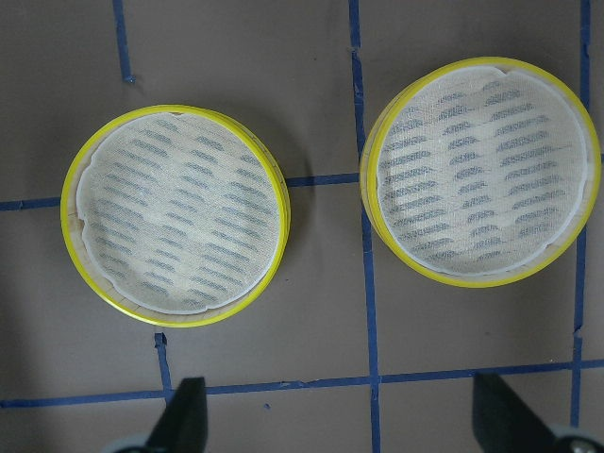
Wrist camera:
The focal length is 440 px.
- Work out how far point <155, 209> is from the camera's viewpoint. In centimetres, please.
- 45.4 cm
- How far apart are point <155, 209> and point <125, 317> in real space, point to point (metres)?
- 0.143 m
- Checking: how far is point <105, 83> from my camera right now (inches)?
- 18.2 in
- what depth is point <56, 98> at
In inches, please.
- 18.3 in
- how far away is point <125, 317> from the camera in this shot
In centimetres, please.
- 50.5 cm
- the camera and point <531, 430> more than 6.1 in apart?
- No
